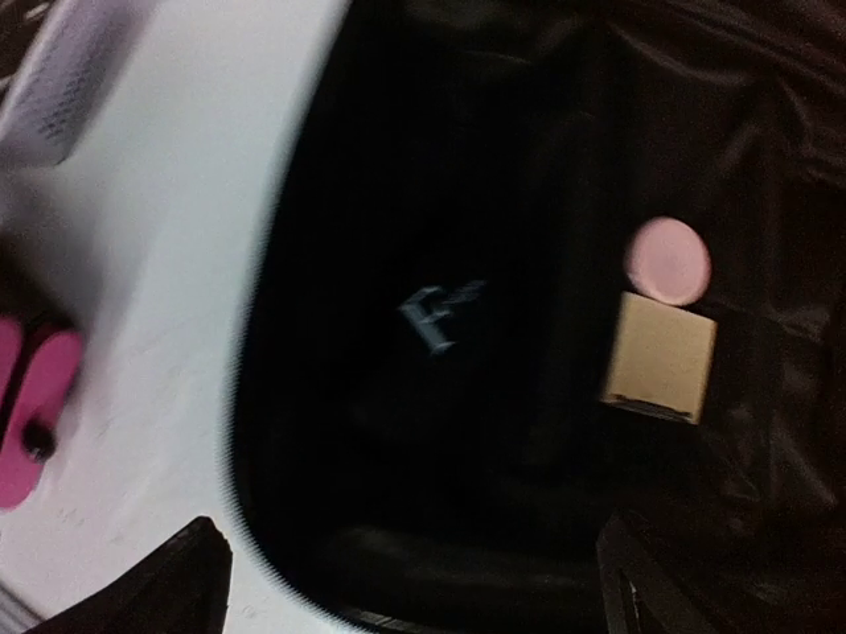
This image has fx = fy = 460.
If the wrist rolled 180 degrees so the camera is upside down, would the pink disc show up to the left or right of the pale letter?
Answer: left
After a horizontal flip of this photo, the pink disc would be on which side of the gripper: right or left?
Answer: left
